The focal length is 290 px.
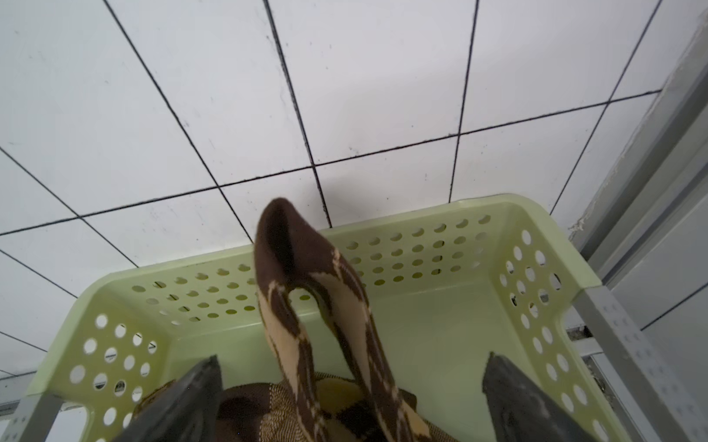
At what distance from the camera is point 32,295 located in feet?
0.659

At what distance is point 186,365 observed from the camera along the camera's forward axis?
0.751 ft

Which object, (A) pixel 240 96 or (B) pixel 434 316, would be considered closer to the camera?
(A) pixel 240 96

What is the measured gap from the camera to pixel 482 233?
0.203 metres

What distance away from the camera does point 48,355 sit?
168mm

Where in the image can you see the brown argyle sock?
[306, 272]

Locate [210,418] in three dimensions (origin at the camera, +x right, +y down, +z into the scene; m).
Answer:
(-0.044, 0.056, 0.091)

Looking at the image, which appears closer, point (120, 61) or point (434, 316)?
point (120, 61)

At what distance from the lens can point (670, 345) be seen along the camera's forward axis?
0.206m

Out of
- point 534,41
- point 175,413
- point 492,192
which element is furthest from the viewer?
point 492,192

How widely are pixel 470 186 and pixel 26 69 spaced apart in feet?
0.721

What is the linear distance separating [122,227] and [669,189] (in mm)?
324

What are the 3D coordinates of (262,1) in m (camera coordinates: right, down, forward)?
(-0.034, -0.077, 0.106)

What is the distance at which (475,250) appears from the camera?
21.3cm

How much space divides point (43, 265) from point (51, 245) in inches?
0.86

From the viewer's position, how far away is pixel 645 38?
0.452 feet

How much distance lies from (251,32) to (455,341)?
0.716ft

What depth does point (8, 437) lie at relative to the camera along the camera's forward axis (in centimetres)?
14.5

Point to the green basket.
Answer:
(423, 236)
